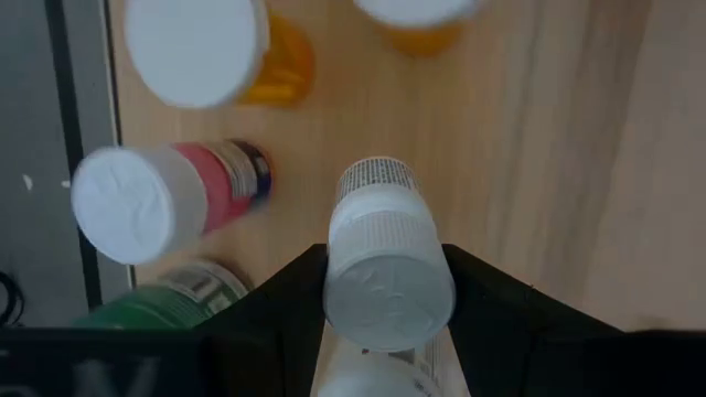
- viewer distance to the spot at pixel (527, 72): 19 centimeters.
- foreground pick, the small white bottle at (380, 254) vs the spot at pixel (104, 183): The small white bottle at (380, 254).
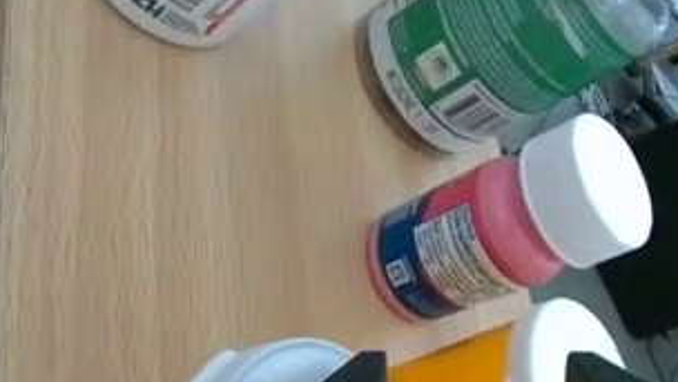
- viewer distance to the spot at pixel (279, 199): 21 centimeters.
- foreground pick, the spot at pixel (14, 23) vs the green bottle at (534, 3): The spot at pixel (14, 23).
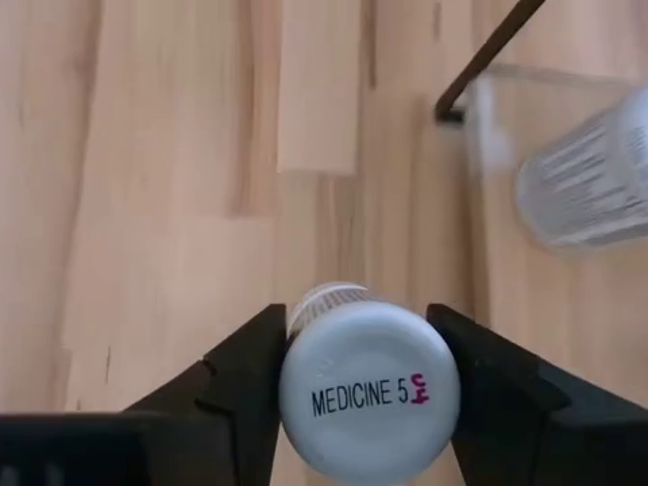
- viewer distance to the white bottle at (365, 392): 8 centimeters.
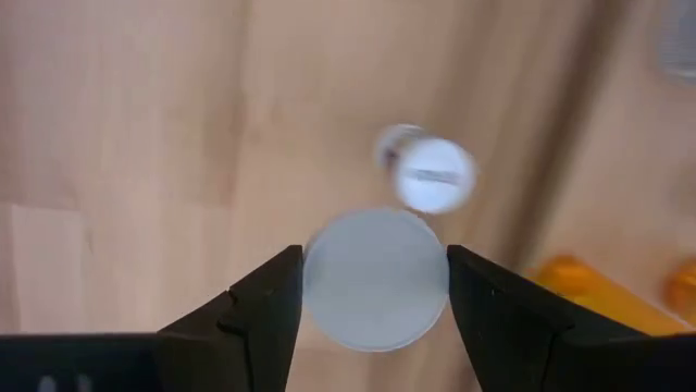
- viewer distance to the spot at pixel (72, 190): 21 centimeters.
